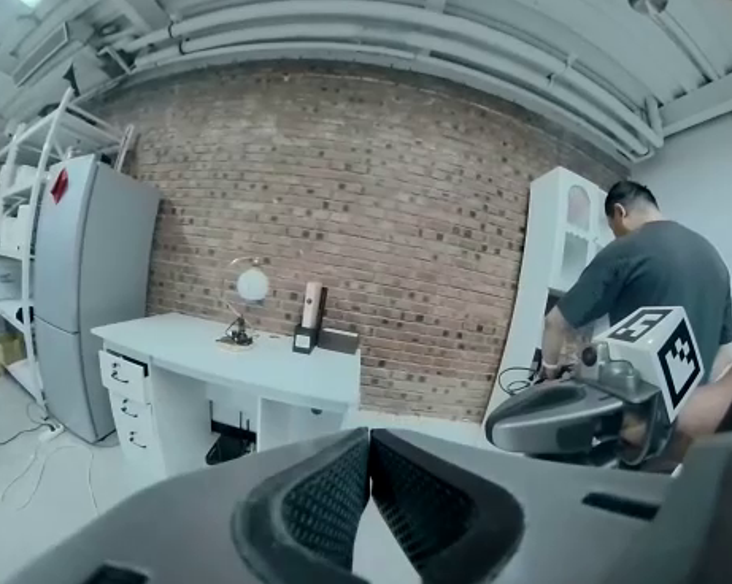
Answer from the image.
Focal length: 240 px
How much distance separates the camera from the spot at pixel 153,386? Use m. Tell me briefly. About 0.74 m from the camera.
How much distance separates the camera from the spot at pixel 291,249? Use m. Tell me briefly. About 1.28 m from the camera.
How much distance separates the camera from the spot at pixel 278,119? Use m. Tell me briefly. About 1.23 m from the camera.
